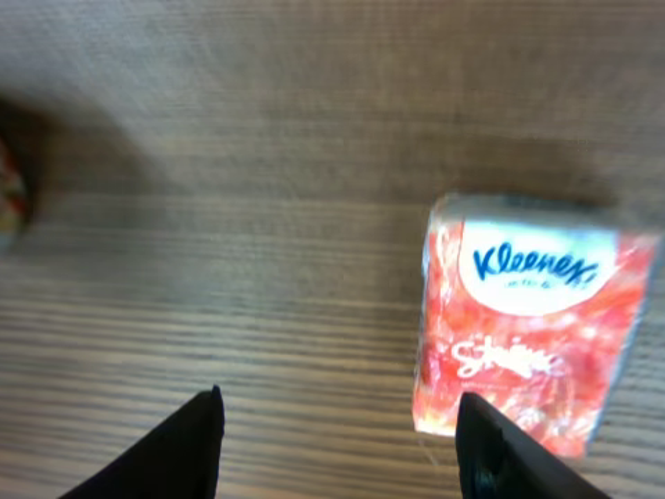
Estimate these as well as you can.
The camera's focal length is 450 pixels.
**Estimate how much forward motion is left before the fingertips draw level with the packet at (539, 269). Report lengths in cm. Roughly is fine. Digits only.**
3

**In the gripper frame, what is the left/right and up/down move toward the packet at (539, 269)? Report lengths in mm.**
50 to the right, then 20 up

